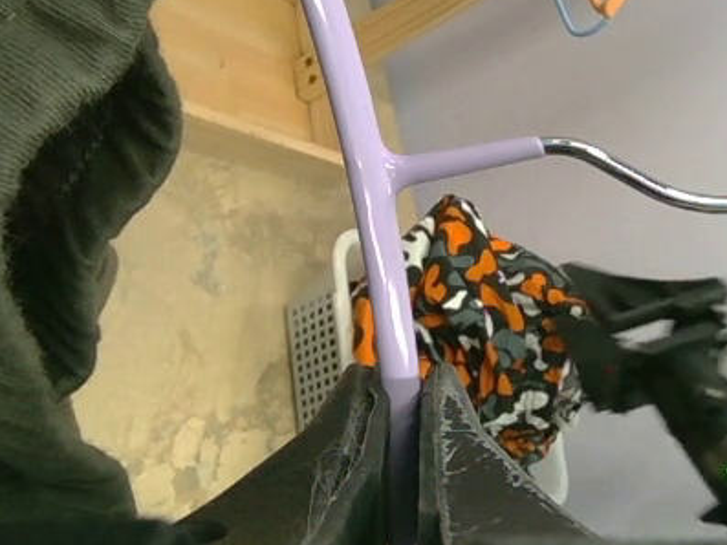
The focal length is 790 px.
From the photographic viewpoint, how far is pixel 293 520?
3.06 inches

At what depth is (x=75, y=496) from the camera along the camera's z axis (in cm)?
14.7

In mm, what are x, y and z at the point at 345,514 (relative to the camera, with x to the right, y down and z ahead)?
(-2, 24, 79)

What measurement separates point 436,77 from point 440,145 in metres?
0.091

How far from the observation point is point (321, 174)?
815 mm

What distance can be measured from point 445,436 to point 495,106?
91.5 centimetres

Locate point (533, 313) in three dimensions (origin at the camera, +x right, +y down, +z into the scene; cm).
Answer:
(15.4, 3.7, 69.5)

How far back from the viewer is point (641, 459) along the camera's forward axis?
2.785 feet

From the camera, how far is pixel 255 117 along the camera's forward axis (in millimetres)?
789

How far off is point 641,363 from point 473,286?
18.9 cm

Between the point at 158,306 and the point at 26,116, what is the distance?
1.823 ft

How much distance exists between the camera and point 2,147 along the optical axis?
0.104m

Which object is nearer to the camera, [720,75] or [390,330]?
[390,330]

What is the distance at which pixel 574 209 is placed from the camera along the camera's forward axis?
2.976 ft

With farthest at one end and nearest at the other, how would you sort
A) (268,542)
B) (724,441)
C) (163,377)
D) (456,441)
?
(163,377) → (724,441) → (456,441) → (268,542)

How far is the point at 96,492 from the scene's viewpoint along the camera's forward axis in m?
0.148

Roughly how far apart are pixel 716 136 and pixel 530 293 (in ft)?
0.989

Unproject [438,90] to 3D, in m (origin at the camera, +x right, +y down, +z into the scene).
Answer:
(0.101, -0.240, 1.025)

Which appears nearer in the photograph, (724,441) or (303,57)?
(724,441)

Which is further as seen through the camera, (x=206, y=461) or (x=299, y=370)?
(x=299, y=370)

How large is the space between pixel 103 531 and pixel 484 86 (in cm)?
99.5

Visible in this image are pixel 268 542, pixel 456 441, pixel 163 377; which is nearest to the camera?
pixel 268 542

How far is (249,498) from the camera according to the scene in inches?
3.31
